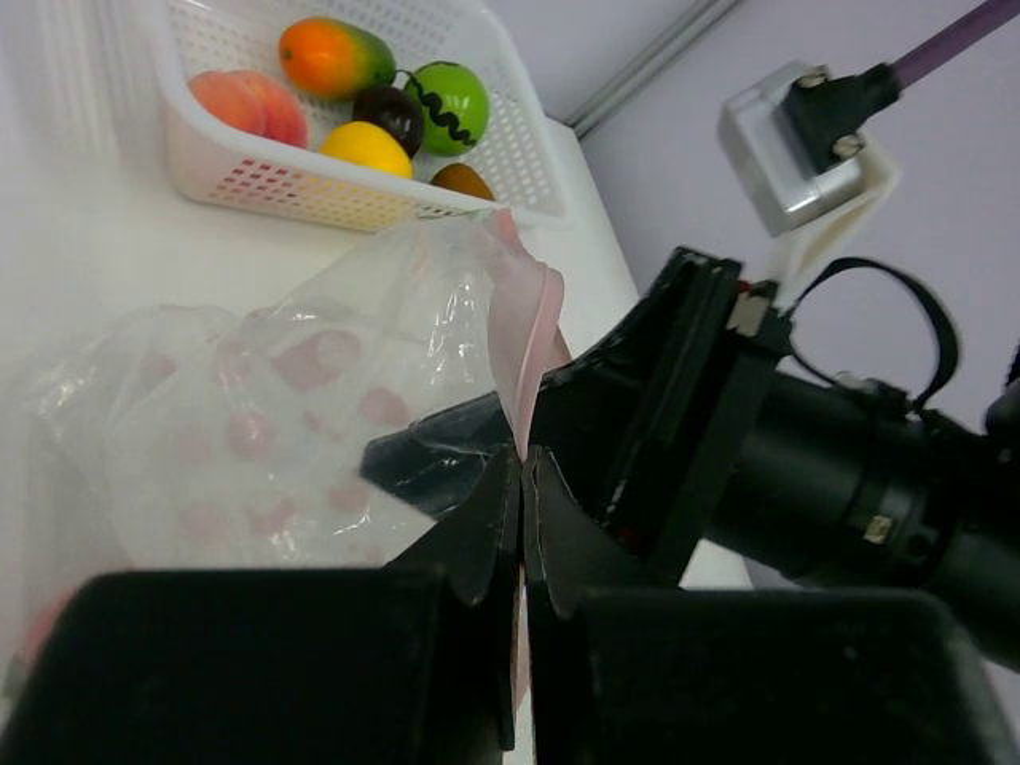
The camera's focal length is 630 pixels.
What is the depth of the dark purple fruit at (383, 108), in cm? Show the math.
Physical size ≈ 5.9 cm
Edges: (361, 94), (423, 135)
Apparent size = √((423 - 361)² + (135 - 94)²) = 74 px
Distance from the camera = focal length × physical size / apparent size = 630 × 5.9 / 74 = 50.2 cm
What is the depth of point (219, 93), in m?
0.378
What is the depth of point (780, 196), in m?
0.161
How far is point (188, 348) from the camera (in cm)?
35.7
